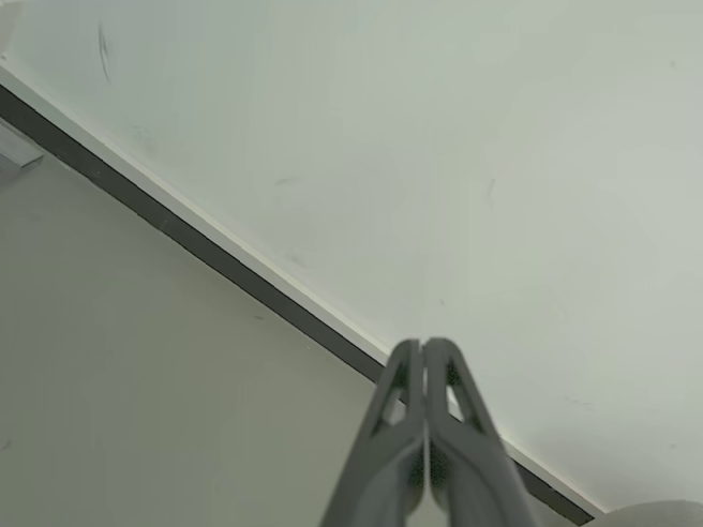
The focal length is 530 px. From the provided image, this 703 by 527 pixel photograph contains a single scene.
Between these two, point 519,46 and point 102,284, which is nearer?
point 519,46

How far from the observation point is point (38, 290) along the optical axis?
2.027 feet

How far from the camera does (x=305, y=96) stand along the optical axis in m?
0.66

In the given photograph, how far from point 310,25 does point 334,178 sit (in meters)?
0.18

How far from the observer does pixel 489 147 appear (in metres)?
0.64

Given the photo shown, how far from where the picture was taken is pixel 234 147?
71.1 centimetres

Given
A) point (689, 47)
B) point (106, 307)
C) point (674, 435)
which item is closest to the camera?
point (689, 47)

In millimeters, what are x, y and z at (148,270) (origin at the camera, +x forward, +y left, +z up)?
(730, 268, -12)

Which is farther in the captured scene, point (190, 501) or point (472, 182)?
point (472, 182)

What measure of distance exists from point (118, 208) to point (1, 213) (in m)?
0.15

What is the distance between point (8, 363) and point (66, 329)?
2.90 inches

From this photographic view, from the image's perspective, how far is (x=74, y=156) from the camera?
2.468 ft

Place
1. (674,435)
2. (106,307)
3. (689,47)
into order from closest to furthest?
(689,47)
(106,307)
(674,435)

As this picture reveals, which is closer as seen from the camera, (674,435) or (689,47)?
(689,47)

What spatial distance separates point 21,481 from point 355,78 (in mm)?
536

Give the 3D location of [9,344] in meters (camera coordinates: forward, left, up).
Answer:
(0.561, 0.349, -0.084)

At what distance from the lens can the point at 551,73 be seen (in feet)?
1.92

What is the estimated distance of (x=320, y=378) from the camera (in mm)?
784

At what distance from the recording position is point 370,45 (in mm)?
616

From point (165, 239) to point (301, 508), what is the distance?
423mm

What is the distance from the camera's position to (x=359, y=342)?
0.81 metres

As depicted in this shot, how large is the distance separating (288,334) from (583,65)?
21.18 inches

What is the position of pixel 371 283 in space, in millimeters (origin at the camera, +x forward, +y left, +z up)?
(766, -31, -30)
